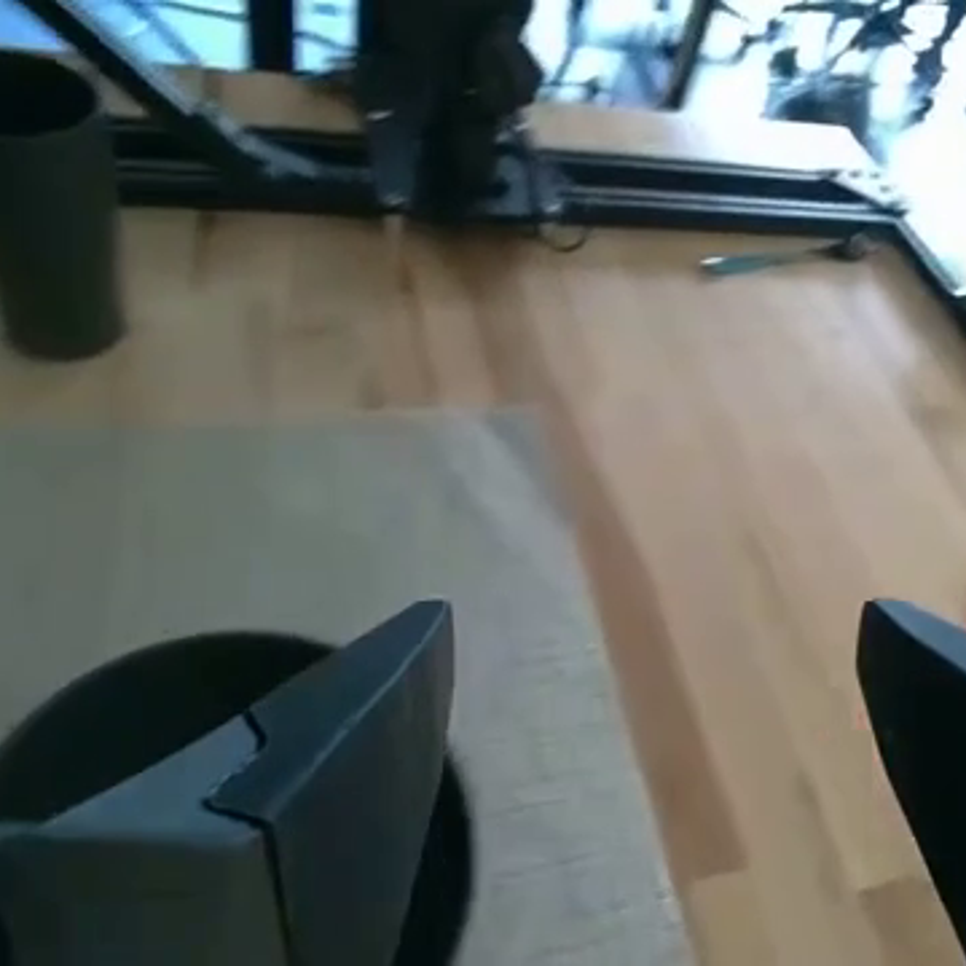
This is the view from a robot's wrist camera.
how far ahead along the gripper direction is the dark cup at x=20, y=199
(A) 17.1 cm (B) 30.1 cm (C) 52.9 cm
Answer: (B)
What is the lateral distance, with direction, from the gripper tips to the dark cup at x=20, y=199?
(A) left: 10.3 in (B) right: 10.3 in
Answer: (A)
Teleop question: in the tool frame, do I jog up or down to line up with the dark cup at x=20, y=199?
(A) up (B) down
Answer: (A)
